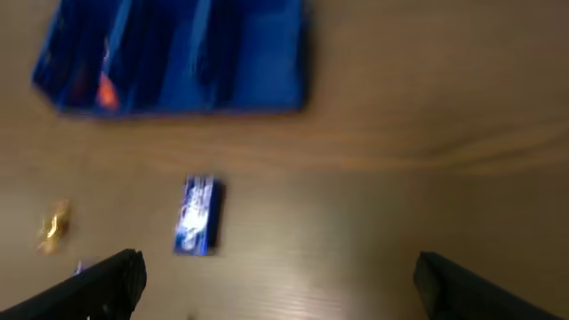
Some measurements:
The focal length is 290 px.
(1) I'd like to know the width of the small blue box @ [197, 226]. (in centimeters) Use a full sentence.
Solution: The small blue box @ [197, 226] is roughly 3.6 cm across.
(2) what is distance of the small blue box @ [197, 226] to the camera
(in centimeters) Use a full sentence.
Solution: From the viewpoint of this photo, the small blue box @ [197, 226] is 28.2 cm away.
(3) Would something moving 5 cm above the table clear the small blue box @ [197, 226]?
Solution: Yep
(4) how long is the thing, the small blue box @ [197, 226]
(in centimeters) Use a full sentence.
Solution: At full length, the small blue box @ [197, 226] measures close to 7.7 cm.
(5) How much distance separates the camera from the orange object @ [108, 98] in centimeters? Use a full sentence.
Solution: The orange object @ [108, 98] has a depth from the camera of 33.7 cm.
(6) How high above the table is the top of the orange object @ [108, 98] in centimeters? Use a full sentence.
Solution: Measured up from the table, the highest point of the orange object @ [108, 98] is at 7.0 cm.
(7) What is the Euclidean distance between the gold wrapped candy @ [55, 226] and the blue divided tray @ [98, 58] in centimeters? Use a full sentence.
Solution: Between the gold wrapped candy @ [55, 226] and the blue divided tray @ [98, 58], the distance is 21.8 cm.
